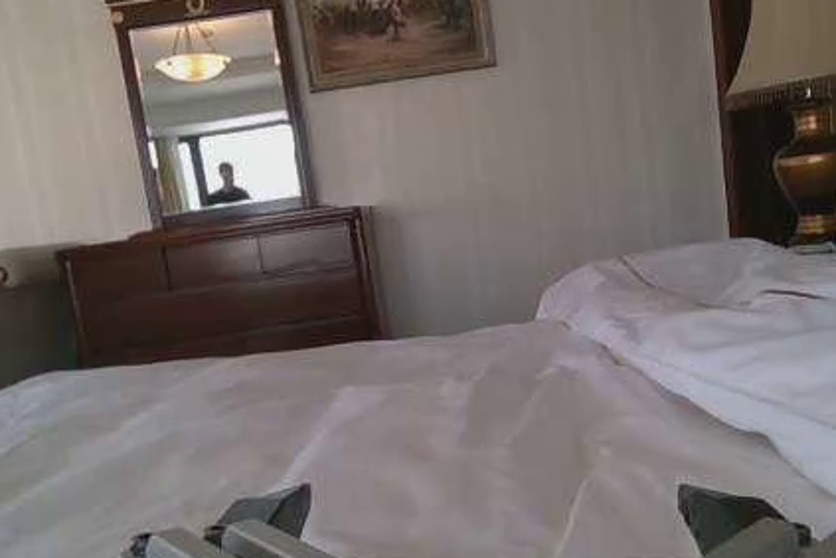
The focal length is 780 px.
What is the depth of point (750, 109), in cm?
315.1
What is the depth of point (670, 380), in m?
0.813
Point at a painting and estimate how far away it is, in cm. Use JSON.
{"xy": [392, 0], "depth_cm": 321.1}
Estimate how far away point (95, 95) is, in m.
3.236
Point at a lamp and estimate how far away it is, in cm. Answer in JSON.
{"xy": [188, 68], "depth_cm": 319.3}
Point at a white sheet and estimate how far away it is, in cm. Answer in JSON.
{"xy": [493, 446], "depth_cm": 70.8}
